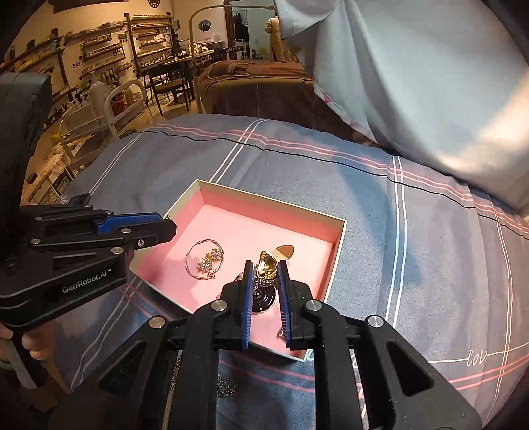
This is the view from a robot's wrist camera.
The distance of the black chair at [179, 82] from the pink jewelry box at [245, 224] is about 2.79 meters.
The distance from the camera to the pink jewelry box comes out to 0.27 meters.
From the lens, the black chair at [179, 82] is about 2.13 meters away.
